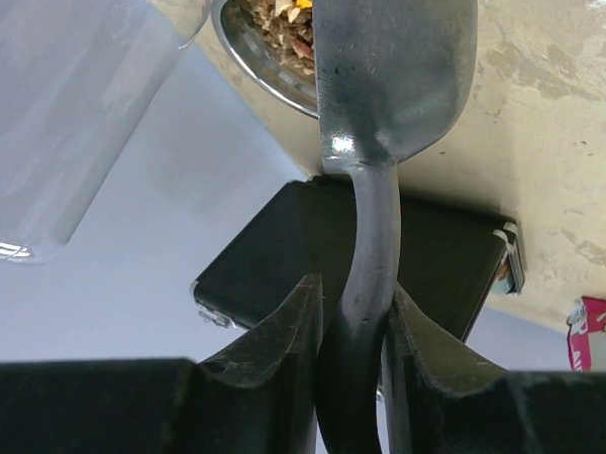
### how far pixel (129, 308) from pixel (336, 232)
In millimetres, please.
245 millimeters

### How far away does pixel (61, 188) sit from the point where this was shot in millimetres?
182 millimeters

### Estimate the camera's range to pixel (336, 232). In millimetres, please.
506 millimeters

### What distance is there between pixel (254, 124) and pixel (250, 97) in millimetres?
67 millimeters

